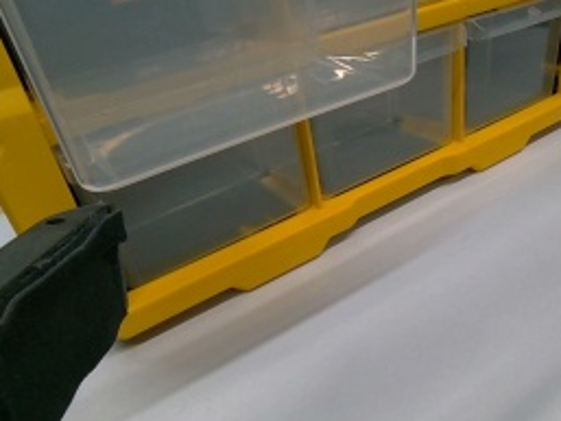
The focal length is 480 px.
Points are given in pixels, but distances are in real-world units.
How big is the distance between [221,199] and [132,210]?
0.149ft

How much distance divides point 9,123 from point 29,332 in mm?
139

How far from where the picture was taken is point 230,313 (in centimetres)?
25.1

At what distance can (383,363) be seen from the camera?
203 mm

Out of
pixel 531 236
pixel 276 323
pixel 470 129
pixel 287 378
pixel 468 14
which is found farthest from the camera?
pixel 470 129

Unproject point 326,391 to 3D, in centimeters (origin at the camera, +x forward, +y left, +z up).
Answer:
(19.6, -1.9, -7.6)

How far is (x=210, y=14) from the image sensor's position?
0.189 metres

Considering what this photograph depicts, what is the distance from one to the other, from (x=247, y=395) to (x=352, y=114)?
0.165 meters

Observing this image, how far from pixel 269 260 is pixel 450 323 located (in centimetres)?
10.1

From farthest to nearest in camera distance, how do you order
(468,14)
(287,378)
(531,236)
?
(468,14), (531,236), (287,378)

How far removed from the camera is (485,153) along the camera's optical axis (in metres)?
0.326

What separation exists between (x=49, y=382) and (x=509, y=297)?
0.209 m

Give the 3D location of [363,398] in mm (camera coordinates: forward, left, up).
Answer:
(190, -34, -77)

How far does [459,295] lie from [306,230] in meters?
0.090

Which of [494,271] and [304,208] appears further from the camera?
[304,208]

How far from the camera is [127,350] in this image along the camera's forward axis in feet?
0.789

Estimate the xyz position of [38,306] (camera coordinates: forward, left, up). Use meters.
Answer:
(0.072, 0.035, -0.014)

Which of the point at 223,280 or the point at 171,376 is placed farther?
the point at 223,280

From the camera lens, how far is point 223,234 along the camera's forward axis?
0.262 meters

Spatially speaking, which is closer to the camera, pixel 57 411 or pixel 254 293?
pixel 57 411

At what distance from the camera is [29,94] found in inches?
7.36

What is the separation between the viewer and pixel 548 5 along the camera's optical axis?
12.32 inches

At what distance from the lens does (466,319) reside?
216 mm
